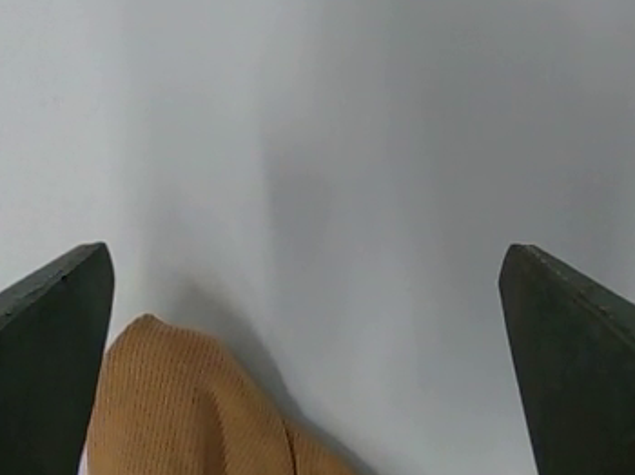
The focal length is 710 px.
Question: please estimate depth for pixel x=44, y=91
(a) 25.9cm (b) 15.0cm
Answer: a

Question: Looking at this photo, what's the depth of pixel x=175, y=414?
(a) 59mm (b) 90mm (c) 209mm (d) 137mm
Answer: c

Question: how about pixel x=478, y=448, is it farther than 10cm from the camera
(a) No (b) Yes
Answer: b

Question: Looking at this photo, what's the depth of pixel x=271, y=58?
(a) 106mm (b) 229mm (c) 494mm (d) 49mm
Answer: b

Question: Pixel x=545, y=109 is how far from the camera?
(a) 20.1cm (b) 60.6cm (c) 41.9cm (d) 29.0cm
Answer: a

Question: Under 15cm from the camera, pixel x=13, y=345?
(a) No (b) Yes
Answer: b

